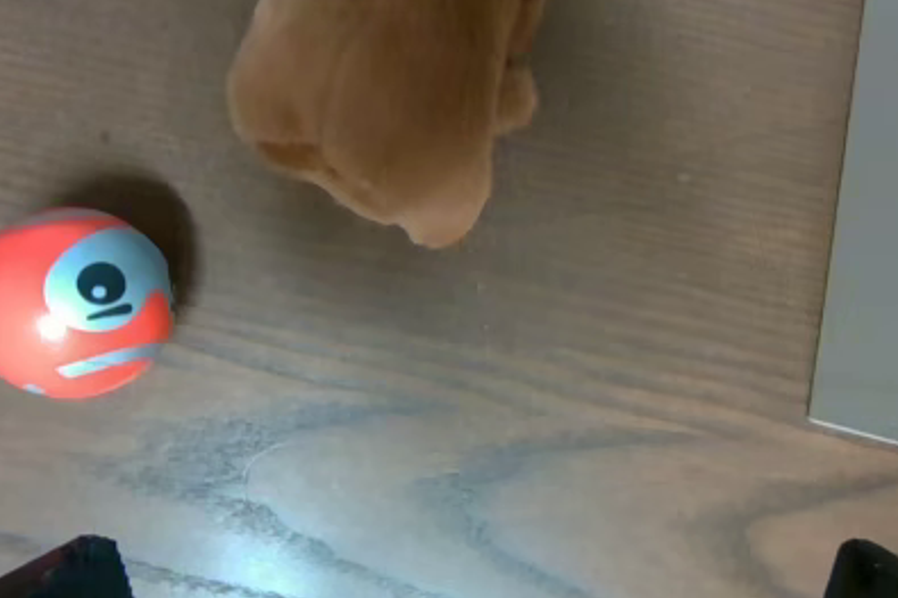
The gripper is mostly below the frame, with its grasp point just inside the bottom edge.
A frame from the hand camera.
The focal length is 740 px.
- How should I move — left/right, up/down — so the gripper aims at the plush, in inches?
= left: 0.8, up: 1.9
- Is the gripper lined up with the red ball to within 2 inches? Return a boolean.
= false
